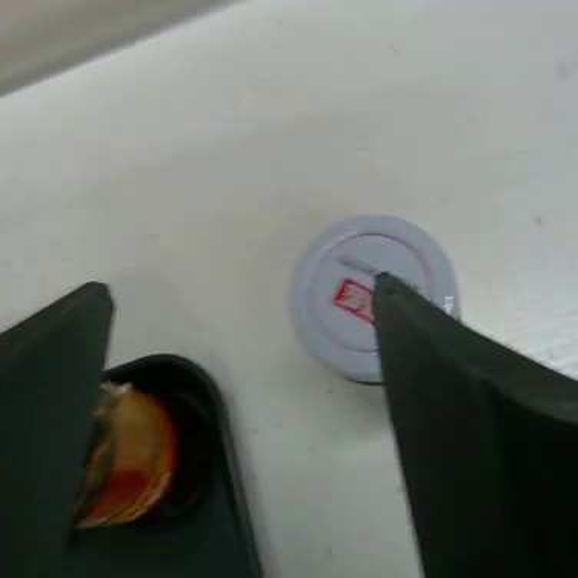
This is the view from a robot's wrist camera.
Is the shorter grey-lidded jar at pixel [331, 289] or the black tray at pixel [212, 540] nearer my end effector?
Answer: the shorter grey-lidded jar
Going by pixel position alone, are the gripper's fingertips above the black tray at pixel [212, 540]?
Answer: yes
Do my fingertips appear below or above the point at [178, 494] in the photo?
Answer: above
